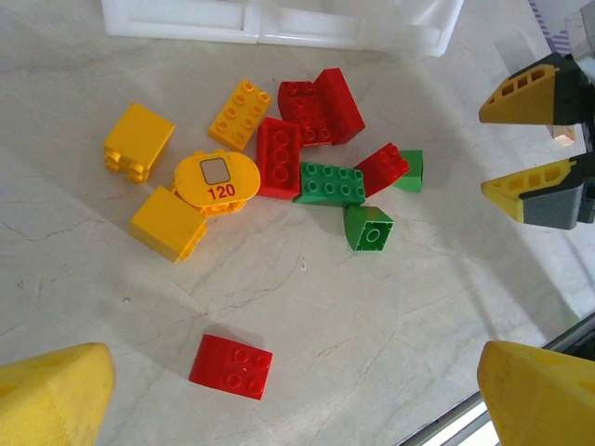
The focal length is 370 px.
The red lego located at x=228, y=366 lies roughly 17 centimetres from the fingertips.
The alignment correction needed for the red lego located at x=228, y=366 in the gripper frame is 4 centimetres to the left and 12 centimetres down.
